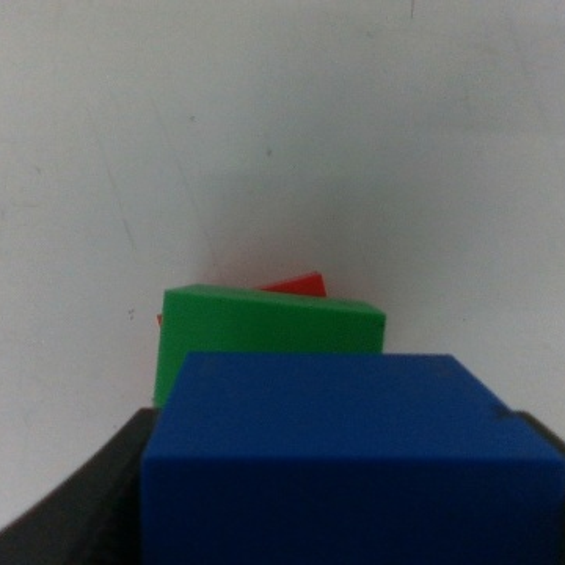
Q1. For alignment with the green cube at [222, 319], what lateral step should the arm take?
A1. Left 2.4 cm.

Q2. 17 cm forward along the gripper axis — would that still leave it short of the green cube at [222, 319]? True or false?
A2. False.

